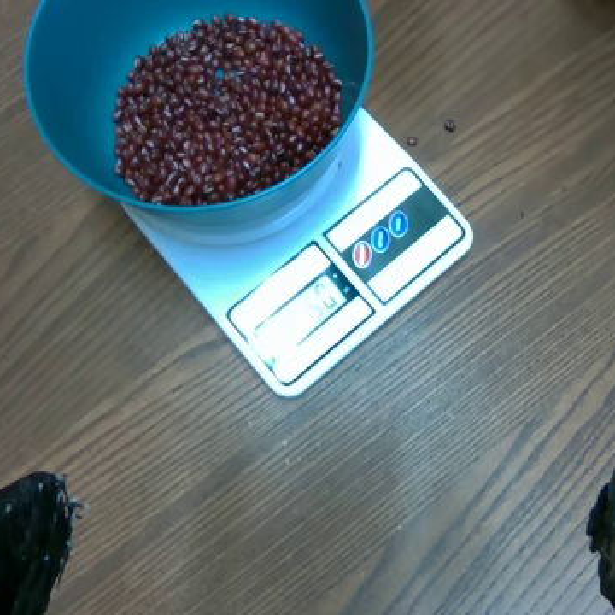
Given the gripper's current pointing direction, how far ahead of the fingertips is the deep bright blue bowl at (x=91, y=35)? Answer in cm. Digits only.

26.3

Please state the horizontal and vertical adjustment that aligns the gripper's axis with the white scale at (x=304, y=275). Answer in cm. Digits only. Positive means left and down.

[+2.0, +5.4]

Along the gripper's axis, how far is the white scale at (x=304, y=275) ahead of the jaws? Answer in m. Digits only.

0.231

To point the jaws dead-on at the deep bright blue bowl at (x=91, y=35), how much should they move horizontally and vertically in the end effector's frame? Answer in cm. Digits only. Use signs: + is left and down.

[+13.4, -7.4]

